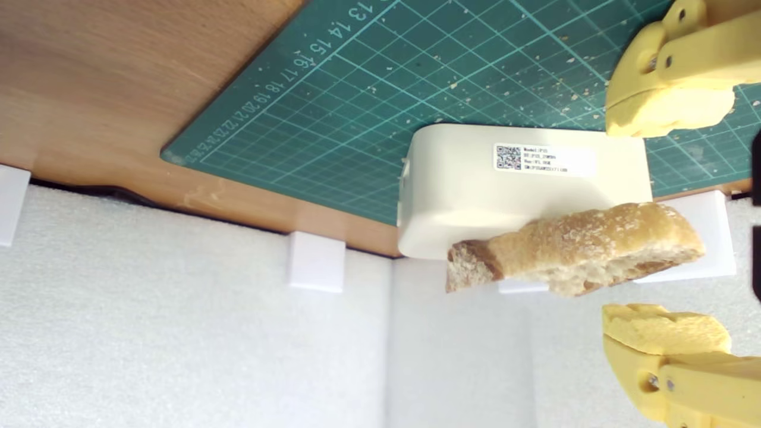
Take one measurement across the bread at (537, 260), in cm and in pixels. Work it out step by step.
Actual size ≈ 13.6 cm
Edge pixels: (447, 276), (696, 233)
Size in the image = √((696 − 447)² + (276 − 233)²) = 253 px
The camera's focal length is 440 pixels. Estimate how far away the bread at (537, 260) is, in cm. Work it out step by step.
Distance = focal length × actual size ÷ size in the image = 440 × 13.6 ÷ 253 = 23.7 cm
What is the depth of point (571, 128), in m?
0.26
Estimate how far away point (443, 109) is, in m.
0.25
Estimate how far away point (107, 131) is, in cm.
30.7
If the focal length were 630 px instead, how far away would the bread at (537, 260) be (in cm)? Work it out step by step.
Distance = focal length × actual size ÷ size in the image = 630 × 13.6 ÷ 253 = 33.9 cm
